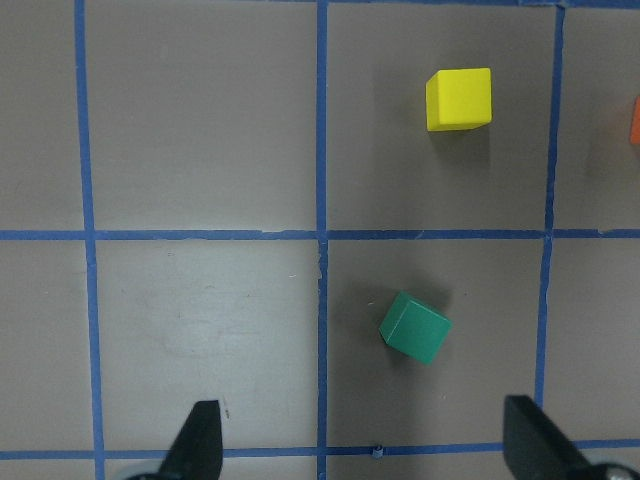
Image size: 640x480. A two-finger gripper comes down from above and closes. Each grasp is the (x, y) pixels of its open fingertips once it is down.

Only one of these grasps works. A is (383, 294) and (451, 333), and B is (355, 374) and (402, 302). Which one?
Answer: A

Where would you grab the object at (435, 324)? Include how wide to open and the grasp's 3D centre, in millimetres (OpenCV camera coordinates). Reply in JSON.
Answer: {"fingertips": [[388, 357], [436, 289]], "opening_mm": 86, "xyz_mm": [93, 85, 478]}

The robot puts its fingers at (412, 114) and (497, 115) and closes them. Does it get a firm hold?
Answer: Yes

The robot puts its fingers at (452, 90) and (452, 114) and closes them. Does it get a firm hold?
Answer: No

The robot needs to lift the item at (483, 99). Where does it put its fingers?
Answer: [[452, 68], [453, 136]]

